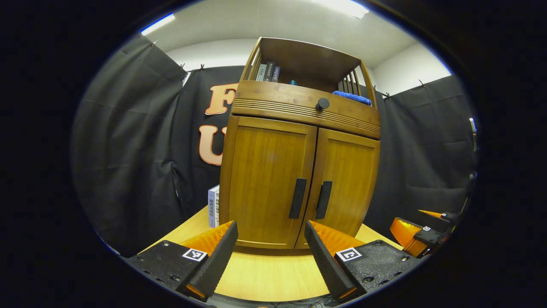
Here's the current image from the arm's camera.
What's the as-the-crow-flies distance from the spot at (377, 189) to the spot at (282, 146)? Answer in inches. Roughly 43.1in.
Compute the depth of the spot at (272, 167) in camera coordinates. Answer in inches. Roughly 16.3in.
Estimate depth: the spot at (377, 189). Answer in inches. The camera is 36.3in from the spot at (377, 189).
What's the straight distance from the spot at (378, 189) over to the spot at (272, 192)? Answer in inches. I get 43.1in.
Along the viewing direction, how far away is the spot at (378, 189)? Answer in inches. Roughly 36.3in from the viewpoint.
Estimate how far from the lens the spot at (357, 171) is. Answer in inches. About 16.9in from the camera.
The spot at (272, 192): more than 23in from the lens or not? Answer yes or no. no
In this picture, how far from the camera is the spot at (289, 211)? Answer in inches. Somewhere near 16.5in.
